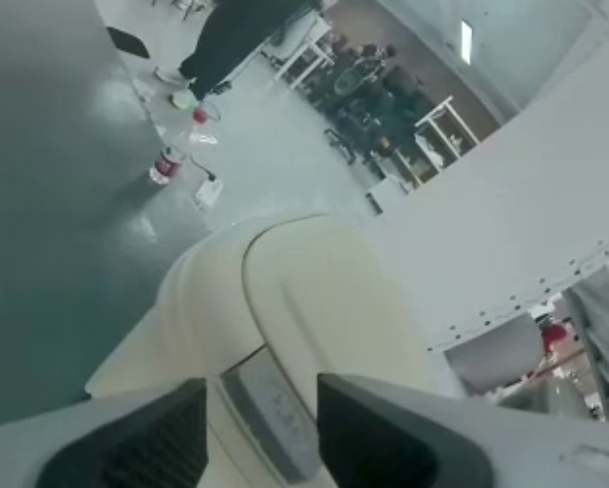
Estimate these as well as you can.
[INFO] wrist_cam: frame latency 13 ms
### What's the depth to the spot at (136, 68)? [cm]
106.5

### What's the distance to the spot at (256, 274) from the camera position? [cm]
16.0

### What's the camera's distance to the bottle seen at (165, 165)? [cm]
64.6

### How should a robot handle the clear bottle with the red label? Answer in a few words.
Grip gently around its sides, keeping upright.

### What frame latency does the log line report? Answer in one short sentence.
The log line reports a frame latency of 13 ms.

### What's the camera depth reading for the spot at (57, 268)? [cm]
39.2

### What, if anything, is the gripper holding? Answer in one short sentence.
The gripper does not appear to be holding anything, with its dark fingers apart in front of a cream-colored object.

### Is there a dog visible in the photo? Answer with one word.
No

